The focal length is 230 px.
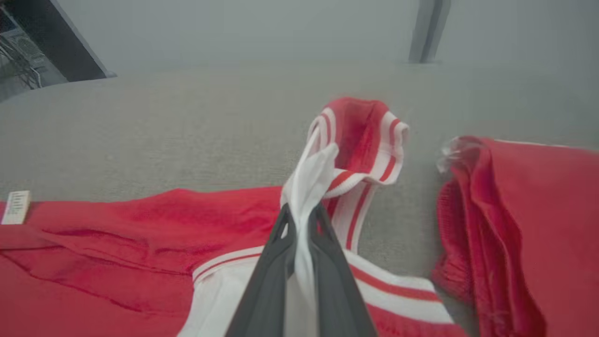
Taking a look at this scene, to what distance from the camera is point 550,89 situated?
0.246 meters

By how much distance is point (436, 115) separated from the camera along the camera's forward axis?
9.29 inches

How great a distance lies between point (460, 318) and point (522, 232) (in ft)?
0.204

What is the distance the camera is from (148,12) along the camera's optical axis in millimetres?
596

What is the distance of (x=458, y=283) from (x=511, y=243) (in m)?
0.036

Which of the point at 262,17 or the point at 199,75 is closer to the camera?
the point at 199,75

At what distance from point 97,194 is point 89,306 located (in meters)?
0.126

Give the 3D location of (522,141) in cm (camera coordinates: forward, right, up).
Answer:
(20.2, 20.3, 4.2)

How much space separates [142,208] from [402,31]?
63.2 centimetres

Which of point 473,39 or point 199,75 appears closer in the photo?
point 199,75

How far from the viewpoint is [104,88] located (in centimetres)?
37.7

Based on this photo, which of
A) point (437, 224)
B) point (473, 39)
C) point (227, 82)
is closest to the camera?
point (437, 224)

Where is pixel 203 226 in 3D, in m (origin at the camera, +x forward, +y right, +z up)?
(0.174, -0.072, -0.030)

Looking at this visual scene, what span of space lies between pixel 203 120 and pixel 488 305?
0.309 meters

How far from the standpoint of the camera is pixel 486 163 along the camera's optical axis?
0.462ft

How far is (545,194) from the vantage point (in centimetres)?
12.8

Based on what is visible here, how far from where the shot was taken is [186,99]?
0.321m

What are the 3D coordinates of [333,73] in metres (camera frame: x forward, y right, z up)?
(0.315, 0.047, 0.156)

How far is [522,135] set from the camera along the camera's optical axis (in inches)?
8.10

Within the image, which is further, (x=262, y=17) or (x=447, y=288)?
(x=262, y=17)

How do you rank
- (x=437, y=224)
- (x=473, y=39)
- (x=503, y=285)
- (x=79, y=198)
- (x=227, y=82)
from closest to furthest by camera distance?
1. (x=503, y=285)
2. (x=437, y=224)
3. (x=79, y=198)
4. (x=227, y=82)
5. (x=473, y=39)

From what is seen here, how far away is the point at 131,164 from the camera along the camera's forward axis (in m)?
0.254

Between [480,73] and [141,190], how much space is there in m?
0.411
